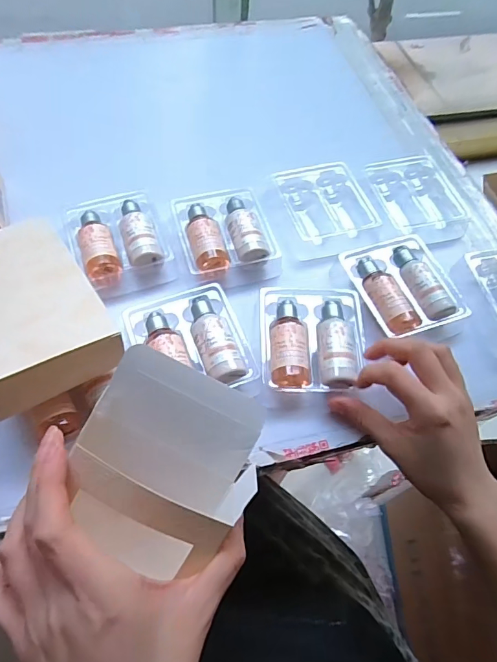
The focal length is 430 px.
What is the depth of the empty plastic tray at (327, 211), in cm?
44.0
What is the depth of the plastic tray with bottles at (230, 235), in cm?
41.0
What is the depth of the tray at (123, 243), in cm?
40.1
